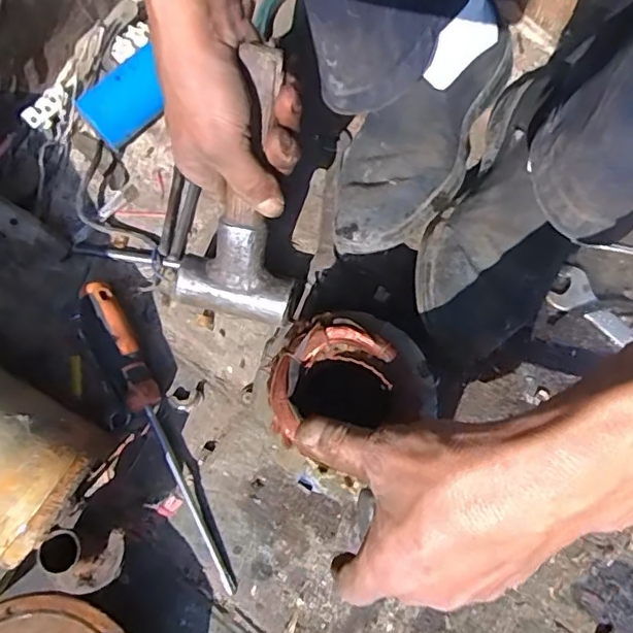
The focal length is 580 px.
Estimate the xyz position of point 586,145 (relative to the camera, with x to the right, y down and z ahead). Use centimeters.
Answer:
(13.7, -8.6, 29.2)

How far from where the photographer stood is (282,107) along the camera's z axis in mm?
350

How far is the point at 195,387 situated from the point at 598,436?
0.318 metres

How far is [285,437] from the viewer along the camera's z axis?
35.7cm

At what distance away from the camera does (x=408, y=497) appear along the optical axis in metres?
0.250

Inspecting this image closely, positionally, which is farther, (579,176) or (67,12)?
(67,12)

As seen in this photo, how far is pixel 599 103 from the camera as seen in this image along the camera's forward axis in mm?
284

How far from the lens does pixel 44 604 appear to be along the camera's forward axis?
364 mm

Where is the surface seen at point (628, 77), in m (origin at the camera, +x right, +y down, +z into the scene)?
(0.139, -0.107, 0.257)

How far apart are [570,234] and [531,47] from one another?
0.288 m

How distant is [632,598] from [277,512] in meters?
0.251

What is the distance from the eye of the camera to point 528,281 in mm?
406

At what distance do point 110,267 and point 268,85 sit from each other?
0.742 feet

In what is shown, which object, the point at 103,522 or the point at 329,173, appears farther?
the point at 329,173

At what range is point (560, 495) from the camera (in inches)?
8.48

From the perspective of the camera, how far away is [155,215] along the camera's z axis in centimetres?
50.7

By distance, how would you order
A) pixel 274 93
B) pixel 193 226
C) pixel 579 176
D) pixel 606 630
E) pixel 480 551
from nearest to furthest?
pixel 480 551
pixel 579 176
pixel 274 93
pixel 606 630
pixel 193 226

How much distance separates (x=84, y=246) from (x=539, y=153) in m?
0.367

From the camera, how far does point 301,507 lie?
42.3 centimetres

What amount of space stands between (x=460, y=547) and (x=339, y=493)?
0.122 metres

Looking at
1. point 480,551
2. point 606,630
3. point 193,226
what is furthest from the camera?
point 193,226

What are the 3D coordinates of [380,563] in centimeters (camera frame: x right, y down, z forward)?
(2.9, 11.0, 25.6)

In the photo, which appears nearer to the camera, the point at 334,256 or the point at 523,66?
the point at 334,256
